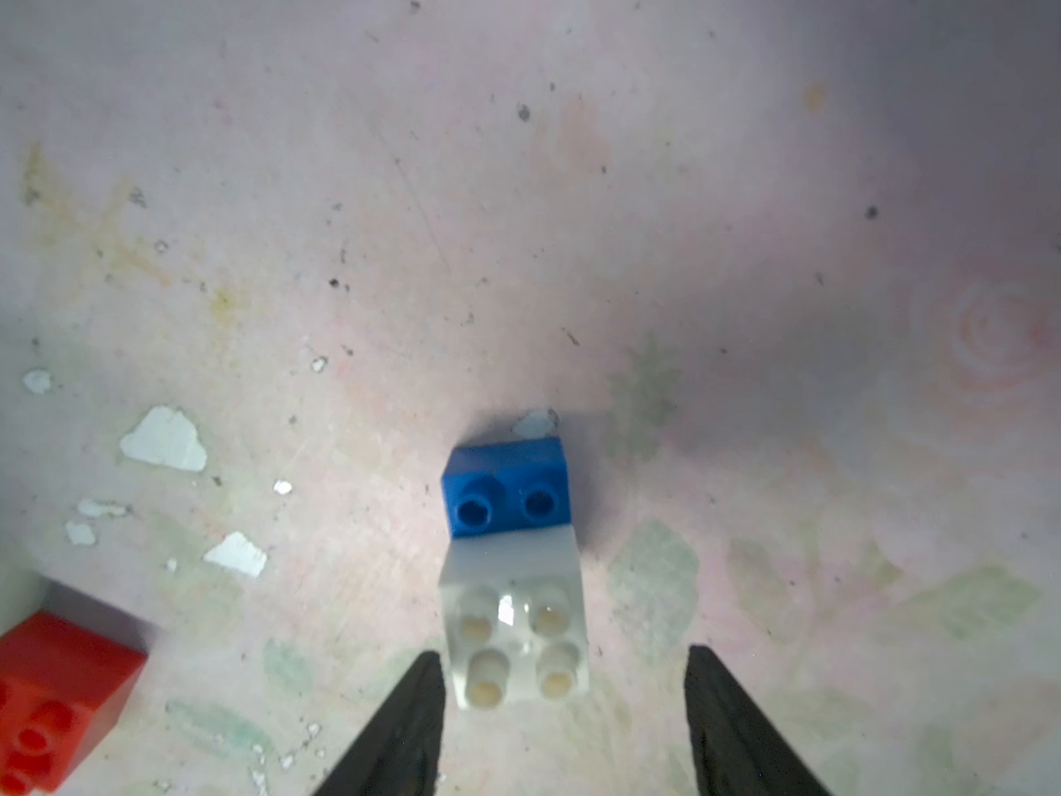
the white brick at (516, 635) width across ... 3.2 cm
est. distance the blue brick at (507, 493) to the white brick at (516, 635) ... 3.0 cm
